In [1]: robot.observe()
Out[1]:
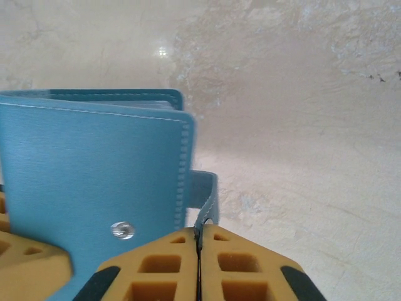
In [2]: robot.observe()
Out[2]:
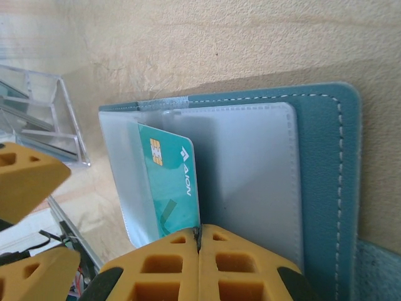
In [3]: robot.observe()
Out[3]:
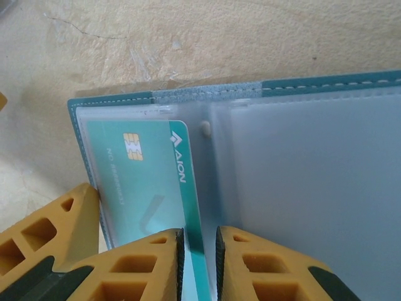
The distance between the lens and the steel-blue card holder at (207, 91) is 8.5 cm.
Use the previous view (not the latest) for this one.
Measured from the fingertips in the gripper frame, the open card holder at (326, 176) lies 3.2 cm right, 3.8 cm up and 1.5 cm back.
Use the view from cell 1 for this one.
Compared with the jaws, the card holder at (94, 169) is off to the left.
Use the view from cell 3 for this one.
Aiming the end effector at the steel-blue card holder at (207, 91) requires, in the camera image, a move up.
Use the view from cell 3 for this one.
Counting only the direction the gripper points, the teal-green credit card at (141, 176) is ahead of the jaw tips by 1.7 cm.
